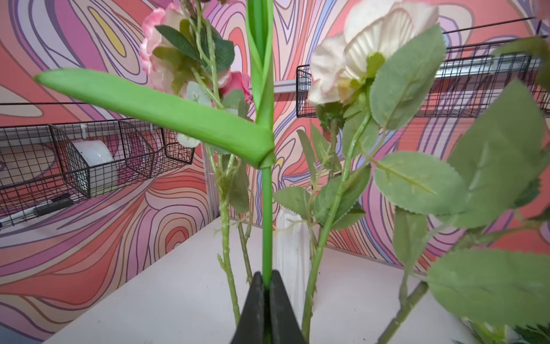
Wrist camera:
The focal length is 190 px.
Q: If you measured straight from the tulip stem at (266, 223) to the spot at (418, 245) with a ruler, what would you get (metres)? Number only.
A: 0.086
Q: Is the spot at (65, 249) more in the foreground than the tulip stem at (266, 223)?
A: No
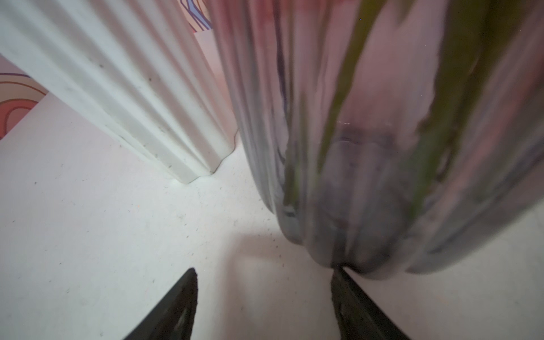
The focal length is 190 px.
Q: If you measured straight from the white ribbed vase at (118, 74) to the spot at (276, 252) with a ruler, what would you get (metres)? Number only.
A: 0.115
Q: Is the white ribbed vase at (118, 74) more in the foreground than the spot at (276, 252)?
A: Yes
